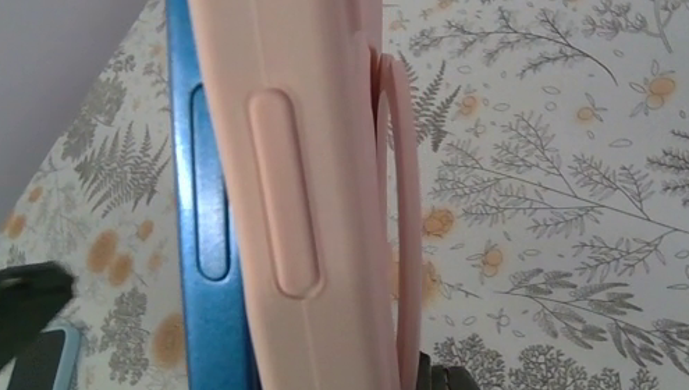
[INFO] pixel (622, 197) z distance from camera (mm): 302
[INFO] closest between pixel (57, 145) and pixel (57, 294): pixel (57, 294)
[INFO] est. distance pixel (57, 294) to pixel (645, 350) (mm): 257
